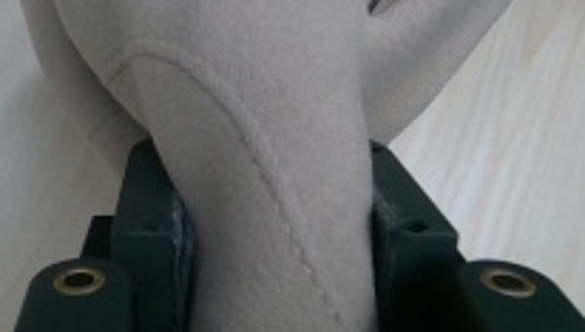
Input: Which of the spot at (117, 322) and the spot at (577, 197) is at the front, depth-wise?
Output: the spot at (117, 322)
Input: quick q: the spot at (390, 83) farther from cam than the spot at (200, 26)? Write 1 for yes and 0 for no.
Output: 1
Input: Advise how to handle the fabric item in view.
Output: Grip it gently, without tugging the seam.
Input: Depth estimate for the point at (239, 18), please.
Output: 8.9 cm
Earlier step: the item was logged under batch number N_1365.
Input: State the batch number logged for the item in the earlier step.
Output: The item was logged under batch number N_1365.
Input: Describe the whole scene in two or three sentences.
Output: A piece of soft beige-grey fabric with a curved, stitched seam hangs between two dark gripper jaws. Each jaw has a brass-coloured ring around a hole near the bottom of the view. Behind them is a pale surface with a faint wood-like grain.
